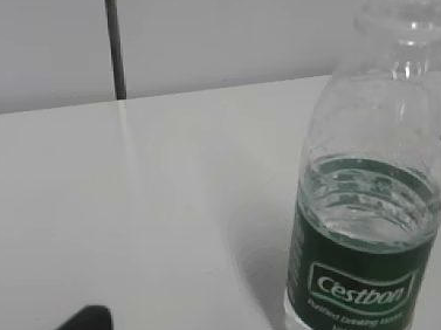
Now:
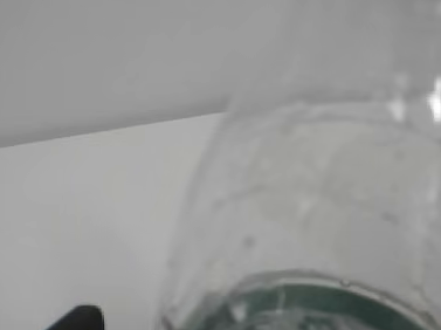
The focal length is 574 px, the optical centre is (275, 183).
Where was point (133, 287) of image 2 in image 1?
[251, 179]
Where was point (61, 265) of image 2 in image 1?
[207, 164]
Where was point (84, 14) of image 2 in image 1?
[216, 3]
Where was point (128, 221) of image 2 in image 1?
[245, 143]
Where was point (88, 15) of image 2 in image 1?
[218, 4]
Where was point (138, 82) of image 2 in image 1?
[248, 51]
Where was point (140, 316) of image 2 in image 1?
[257, 194]
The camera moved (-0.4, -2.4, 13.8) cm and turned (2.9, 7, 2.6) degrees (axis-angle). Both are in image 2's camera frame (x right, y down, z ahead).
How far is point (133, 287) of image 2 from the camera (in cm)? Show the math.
Same point in image 1: (251, 179)
Lens distortion: small
Without the rotation = (251, 179) rotated by (-2.9, -7, -2.6) degrees = (180, 211)
Shift in y = 211 - 287 = -76 px
Pixels from centre = 211 - 183 = 28 px
Depth = (focal length * move down - pixels from centre * move ahead) / shift = (574 * (-2.4) - 28 * 13.8) / (-76) = (-1377.6 - 386.4) / (-76) = -1764 / (-76) = 23.2 cm
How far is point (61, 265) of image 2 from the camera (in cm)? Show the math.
Same point in image 1: (207, 164)
Lens distortion: small
Without the rotation = (207, 164) rotated by (-2.9, -7, -2.6) degrees = (134, 198)
Shift in x = 134 - 61 = 73 px
Pixels from centre = 134 - 275 = -141 px
Depth = (focal length * move right - pixels from centre * move ahead) / shift = (574 * (-0.4) - (-141) * 13.8) / 73 = (-229.6 - (-1945.8)) / 73 = 1716.2 / 73 = 23.5 cm
